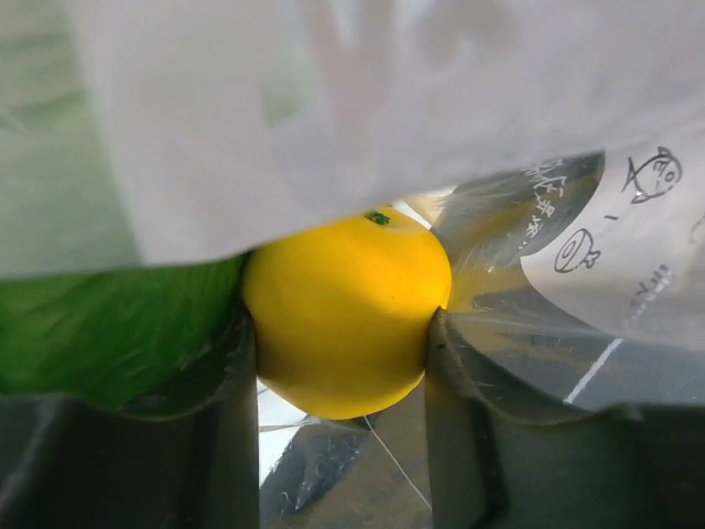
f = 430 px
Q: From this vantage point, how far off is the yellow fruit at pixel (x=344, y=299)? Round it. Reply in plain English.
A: It's about 11 centimetres away.
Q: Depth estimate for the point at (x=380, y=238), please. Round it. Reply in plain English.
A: That's 12 centimetres.
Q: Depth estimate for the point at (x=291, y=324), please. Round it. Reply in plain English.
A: It's about 11 centimetres away.
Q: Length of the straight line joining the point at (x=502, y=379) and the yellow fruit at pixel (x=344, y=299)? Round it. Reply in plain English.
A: Somewhere around 4 centimetres.
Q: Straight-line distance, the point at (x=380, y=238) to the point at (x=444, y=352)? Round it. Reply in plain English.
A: roughly 4 centimetres
